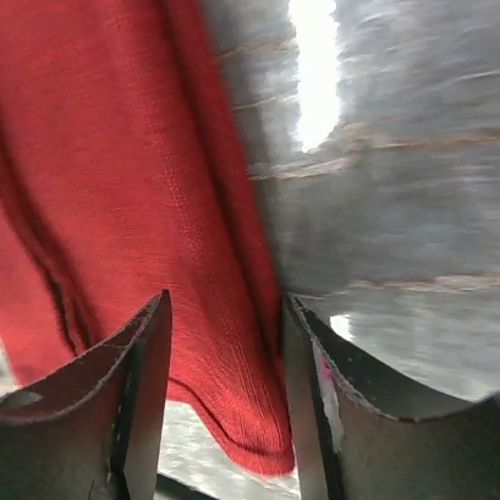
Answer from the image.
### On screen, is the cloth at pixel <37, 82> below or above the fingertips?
above

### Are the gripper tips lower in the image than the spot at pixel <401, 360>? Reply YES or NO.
NO

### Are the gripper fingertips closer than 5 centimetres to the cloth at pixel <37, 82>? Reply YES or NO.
NO

